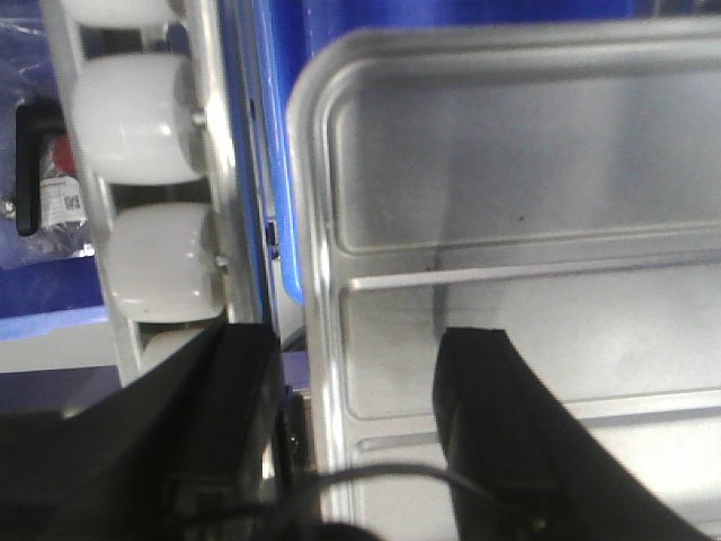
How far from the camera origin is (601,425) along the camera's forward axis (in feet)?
0.472

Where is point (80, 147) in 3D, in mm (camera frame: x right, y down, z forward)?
(-62, -23, 131)

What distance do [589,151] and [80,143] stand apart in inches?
4.52

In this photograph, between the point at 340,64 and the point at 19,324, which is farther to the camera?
the point at 19,324

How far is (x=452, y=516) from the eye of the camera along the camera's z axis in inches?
6.03

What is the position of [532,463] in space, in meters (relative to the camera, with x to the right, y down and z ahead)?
(0.025, 0.029, 0.076)

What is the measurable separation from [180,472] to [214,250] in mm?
71

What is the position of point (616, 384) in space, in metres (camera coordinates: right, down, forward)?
(0.067, 0.035, 0.141)

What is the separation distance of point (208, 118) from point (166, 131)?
1.1 centimetres

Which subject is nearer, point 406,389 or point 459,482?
point 459,482

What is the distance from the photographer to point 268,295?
0.508ft

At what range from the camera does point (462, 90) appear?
117mm

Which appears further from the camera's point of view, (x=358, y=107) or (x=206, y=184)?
(x=206, y=184)

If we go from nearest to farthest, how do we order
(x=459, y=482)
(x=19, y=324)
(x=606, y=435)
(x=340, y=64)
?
1. (x=459, y=482)
2. (x=340, y=64)
3. (x=606, y=435)
4. (x=19, y=324)

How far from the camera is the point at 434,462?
14.4 centimetres

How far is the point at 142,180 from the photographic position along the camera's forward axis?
13.5cm

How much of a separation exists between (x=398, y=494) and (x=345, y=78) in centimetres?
10.5

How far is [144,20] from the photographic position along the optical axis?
0.426 feet

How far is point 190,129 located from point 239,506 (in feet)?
0.283

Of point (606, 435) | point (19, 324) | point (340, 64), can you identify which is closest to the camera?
point (340, 64)

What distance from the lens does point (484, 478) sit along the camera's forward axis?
7.6cm

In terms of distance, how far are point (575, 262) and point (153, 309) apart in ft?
0.334

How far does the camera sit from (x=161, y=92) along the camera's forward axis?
12.7 cm
